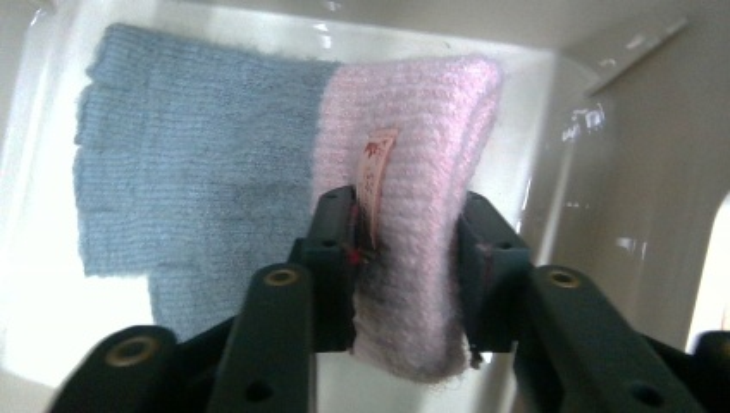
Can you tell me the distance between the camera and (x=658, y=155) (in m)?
0.128

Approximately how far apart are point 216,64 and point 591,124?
5.41 inches

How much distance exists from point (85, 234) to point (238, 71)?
0.084 metres

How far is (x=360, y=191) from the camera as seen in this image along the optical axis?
100 mm

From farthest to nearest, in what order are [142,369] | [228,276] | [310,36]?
1. [310,36]
2. [228,276]
3. [142,369]

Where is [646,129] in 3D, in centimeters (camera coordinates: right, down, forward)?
(9.8, -2.7, 12.9)

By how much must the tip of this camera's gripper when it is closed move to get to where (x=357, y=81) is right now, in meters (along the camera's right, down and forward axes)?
(-0.012, -0.046, 0.002)

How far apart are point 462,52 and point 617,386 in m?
0.121

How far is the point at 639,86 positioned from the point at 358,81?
0.099m

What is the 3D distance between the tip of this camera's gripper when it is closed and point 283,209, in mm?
37

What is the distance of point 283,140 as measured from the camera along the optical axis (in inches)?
4.94

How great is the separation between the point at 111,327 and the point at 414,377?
0.136 meters

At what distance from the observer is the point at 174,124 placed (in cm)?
13.4

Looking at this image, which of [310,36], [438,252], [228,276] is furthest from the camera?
[310,36]

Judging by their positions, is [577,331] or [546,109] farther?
[546,109]

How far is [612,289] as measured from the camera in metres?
0.128

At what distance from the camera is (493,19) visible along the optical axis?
0.138m

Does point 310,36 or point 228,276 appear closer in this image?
point 228,276

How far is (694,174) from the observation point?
12.6 cm

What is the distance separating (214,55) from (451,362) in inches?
5.19

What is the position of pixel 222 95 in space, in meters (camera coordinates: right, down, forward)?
(-0.051, -0.040, 0.134)

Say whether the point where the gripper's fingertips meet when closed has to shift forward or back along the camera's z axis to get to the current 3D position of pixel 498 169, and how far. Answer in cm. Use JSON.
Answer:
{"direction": "forward", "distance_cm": 2.2}

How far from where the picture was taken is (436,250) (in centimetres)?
8.8

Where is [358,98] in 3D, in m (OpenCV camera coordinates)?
(-0.002, -0.032, 0.111)

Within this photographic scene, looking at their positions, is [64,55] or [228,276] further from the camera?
[64,55]

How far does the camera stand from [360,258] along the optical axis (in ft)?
0.323

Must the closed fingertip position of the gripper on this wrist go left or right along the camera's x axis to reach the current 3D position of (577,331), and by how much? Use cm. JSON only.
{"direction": "right", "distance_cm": 2.3}
